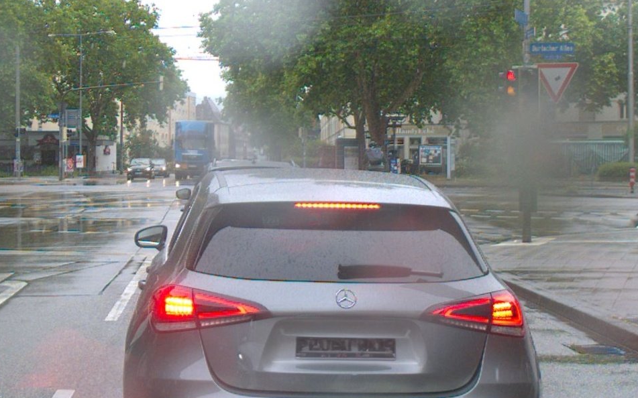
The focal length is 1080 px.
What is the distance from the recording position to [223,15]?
66.1 m

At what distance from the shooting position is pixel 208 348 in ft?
13.7

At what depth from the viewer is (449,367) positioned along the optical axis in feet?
13.8

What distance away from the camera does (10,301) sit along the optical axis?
11415 millimetres

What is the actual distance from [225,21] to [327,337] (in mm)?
60347

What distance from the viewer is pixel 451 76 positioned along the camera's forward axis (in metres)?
73.7

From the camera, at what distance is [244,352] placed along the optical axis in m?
4.15

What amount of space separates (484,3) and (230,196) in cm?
6175

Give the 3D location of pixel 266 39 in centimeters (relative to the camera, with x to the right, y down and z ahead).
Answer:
(-306, -890, 6282)

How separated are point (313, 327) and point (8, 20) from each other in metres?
78.1

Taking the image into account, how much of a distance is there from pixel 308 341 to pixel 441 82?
232ft

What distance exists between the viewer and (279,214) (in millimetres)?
4196

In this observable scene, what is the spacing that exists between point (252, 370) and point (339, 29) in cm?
5836

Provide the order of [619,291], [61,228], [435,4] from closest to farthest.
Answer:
[619,291]
[435,4]
[61,228]

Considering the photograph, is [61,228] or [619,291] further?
[61,228]

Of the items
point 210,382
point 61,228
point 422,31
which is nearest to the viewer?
point 210,382

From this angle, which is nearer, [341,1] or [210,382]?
[210,382]

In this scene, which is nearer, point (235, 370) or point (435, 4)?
point (235, 370)

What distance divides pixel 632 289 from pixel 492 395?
8.34 metres

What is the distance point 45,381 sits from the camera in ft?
24.1

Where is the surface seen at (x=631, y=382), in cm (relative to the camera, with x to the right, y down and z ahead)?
(217, 121, 776)

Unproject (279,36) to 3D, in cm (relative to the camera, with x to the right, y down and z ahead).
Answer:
(-229, -896, 6231)

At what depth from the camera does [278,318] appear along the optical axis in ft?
13.7
